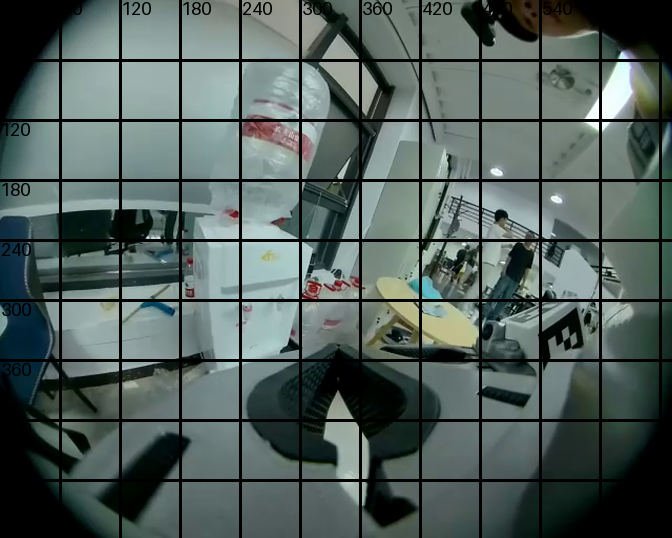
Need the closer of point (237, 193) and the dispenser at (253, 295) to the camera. point (237, 193)
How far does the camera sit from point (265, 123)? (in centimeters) 26.2
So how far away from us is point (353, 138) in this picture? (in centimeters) 124.8
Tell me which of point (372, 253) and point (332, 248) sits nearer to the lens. point (372, 253)
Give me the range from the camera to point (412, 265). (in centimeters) 168.4
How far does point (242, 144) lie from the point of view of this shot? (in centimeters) 26.6
